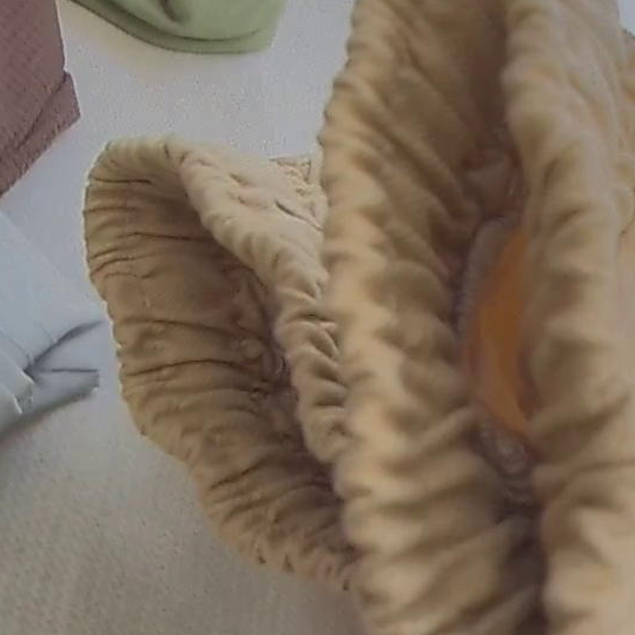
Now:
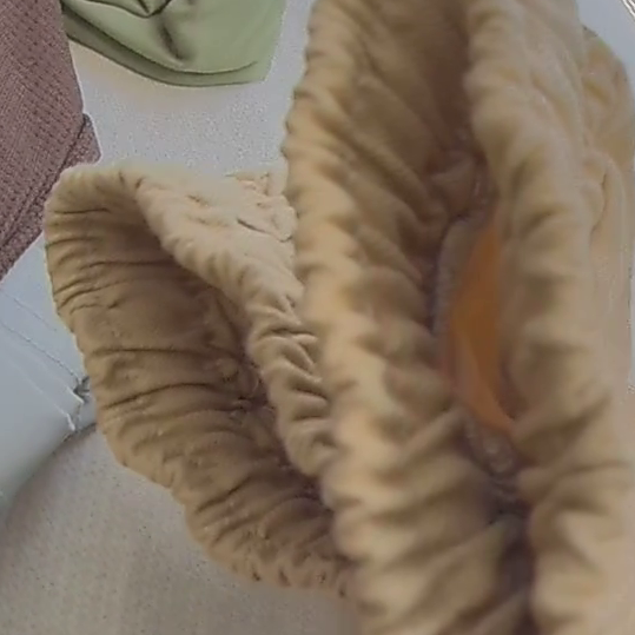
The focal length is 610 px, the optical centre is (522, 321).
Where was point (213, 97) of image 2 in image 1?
[209, 64]
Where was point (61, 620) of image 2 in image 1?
out of view
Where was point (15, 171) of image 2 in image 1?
out of view
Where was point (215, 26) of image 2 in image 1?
out of view
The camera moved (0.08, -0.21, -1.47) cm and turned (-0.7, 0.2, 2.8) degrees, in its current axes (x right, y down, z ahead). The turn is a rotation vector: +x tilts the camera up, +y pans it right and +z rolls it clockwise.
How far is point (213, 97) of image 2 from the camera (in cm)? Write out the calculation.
Match in image 1: (209, 64)
Lens distortion: too large to triangulate
Estimated depth ~ 17.8 cm
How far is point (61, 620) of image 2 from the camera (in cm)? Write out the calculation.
Match in image 1: out of view, so can't triangulate
Estimated depth ~ 9.7 cm
